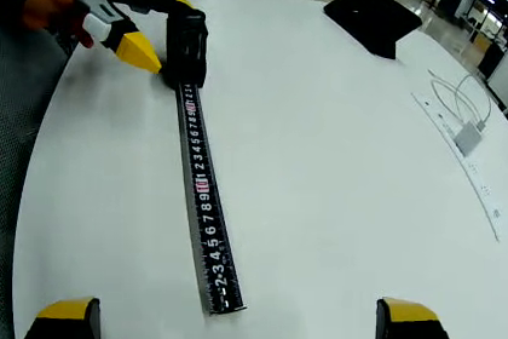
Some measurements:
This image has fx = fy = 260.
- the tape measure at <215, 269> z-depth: 17.2 centimeters
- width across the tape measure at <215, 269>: 2.5 centimeters
